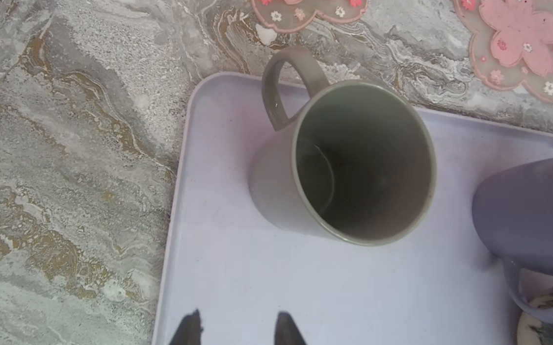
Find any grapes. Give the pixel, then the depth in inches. Not in frame
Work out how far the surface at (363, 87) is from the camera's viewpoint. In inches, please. 7.2 in
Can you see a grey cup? Yep
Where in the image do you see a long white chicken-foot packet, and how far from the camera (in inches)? Long white chicken-foot packet not found
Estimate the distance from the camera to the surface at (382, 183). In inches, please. 8.7 in
